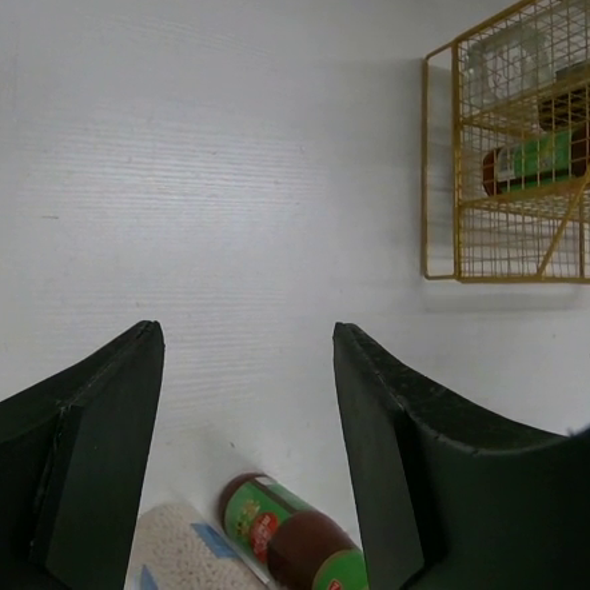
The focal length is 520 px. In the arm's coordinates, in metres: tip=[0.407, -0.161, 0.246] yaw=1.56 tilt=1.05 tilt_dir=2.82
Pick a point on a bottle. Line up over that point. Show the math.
Bottle: at (298, 543)
Where the gripper would land: (102, 325)
Offset right in the picture ≈ 0.098 m
Offset up in the picture ≈ -0.131 m
Picture right, in the arm's axes = (cos(yaw), sin(yaw)) = (cos(1.56), sin(1.56)) = (0.011, 1.000)
Picture up, in the arm's axes = (-sin(yaw), cos(yaw)) = (-1.000, 0.011)
Move = offset right × picture right + offset up × picture up = 0.098 × (0.011, 1.000) + (-0.131) × (-1.000, 0.011) = (0.132, 0.097) m
Target = tip + move = (0.407, -0.161) + (0.132, 0.097) = (0.539, -0.064) m
Distance to move = √(0.132² + 0.097²) = 0.164 m
Lined up to begin with (within 0.02 m)? 0.164 ≥ 0.02, so no
